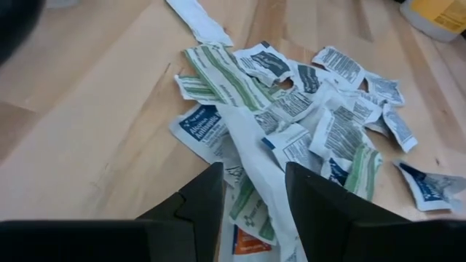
Q: How far is the long pale strip @ (254, 145) from me, looking through this camera?
A: Approximately 14.2 cm
